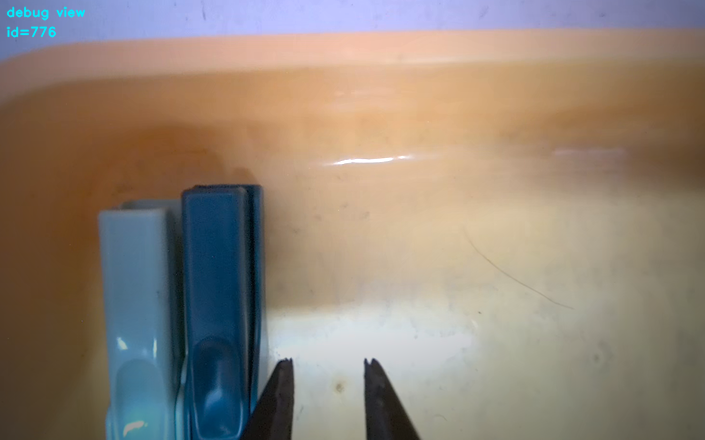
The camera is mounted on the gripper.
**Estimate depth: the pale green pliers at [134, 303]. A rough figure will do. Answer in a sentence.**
In camera coordinates, the pale green pliers at [134, 303] have a depth of 10 cm.

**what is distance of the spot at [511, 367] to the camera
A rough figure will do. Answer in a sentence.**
Seen from the camera, the spot at [511, 367] lies at a depth of 17 cm.

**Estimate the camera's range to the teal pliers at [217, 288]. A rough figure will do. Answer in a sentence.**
The image puts the teal pliers at [217, 288] at a depth of 11 cm.

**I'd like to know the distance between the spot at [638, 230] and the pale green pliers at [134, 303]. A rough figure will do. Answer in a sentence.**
The distance of the spot at [638, 230] from the pale green pliers at [134, 303] is about 22 cm.

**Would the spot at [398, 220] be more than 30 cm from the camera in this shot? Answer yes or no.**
No

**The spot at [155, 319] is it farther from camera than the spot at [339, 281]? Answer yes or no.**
No

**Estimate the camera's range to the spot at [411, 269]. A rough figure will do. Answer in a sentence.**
From the look of it, the spot at [411, 269] is 15 cm from the camera.

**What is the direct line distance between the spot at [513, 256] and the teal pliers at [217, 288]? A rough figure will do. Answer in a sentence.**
A string stretched from the spot at [513, 256] to the teal pliers at [217, 288] would measure 13 cm.

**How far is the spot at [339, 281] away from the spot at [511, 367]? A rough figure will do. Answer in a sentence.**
The spot at [339, 281] and the spot at [511, 367] are 9 cm apart.

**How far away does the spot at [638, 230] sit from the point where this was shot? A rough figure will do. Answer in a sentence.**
Looking through the camera, the spot at [638, 230] is about 17 cm away.

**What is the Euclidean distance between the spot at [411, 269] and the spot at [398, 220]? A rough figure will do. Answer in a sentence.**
The spot at [398, 220] lies at a distance from the spot at [411, 269] of about 2 cm.

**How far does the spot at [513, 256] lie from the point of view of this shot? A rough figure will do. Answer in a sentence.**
The distance between the camera and the spot at [513, 256] comes out to 16 cm.

